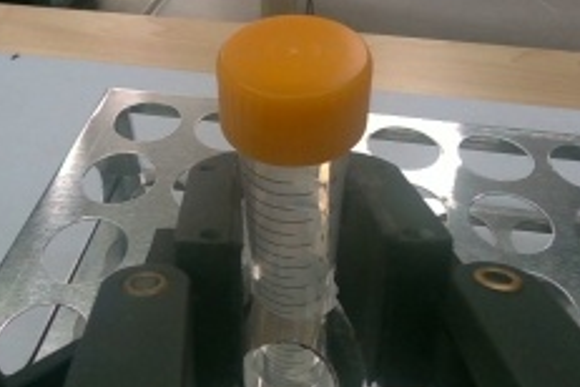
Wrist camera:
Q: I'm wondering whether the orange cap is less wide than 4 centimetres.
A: Yes
